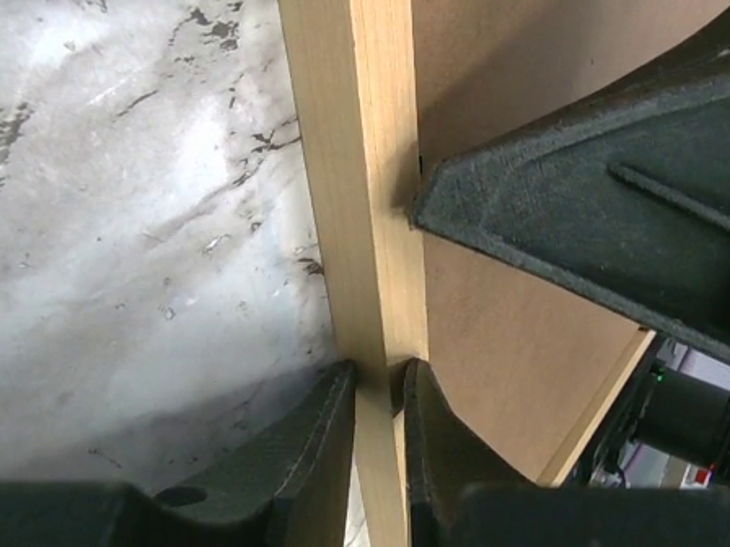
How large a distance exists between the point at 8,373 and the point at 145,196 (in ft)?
0.100

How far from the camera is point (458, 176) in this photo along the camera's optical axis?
11.1 cm

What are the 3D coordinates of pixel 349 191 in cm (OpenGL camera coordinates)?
(-0.3, 1.5, -11.6)

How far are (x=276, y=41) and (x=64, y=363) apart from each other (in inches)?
2.34

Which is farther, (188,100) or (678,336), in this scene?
(678,336)

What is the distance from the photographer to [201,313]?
111 mm

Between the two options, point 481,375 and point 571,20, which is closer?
point 571,20

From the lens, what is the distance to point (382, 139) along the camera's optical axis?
110mm

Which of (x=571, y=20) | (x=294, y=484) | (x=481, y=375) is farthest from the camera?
(x=481, y=375)

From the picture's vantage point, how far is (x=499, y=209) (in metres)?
0.114

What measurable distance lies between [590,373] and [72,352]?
0.962 feet

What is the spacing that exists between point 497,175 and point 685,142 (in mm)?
34

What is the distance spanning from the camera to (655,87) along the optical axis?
0.108m

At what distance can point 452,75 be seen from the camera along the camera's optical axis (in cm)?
13.9

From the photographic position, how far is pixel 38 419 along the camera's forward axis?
0.306ft

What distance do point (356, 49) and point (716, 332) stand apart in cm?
9.1

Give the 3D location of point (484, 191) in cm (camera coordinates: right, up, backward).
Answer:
(2.1, 1.4, -11.2)

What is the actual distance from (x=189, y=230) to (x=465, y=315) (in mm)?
100

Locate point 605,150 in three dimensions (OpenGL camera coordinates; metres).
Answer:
(0.042, 0.022, -0.110)

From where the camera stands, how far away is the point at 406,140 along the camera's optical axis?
116 mm

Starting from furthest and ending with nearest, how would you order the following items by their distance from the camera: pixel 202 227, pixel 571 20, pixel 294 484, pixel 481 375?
pixel 481 375, pixel 571 20, pixel 202 227, pixel 294 484

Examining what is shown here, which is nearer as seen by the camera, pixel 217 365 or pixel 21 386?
pixel 21 386

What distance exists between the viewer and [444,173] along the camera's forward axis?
0.111 metres
